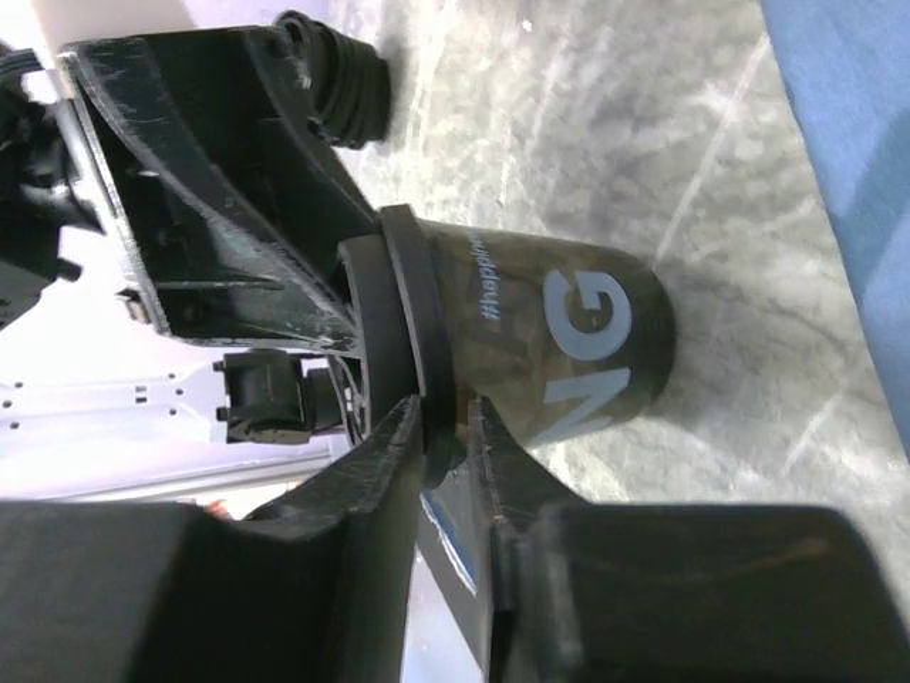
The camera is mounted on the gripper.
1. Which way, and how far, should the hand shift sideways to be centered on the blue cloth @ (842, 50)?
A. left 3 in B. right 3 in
B. right 3 in
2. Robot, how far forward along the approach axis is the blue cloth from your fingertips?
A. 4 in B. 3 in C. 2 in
C. 2 in
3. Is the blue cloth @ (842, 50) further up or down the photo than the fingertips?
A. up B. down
A. up
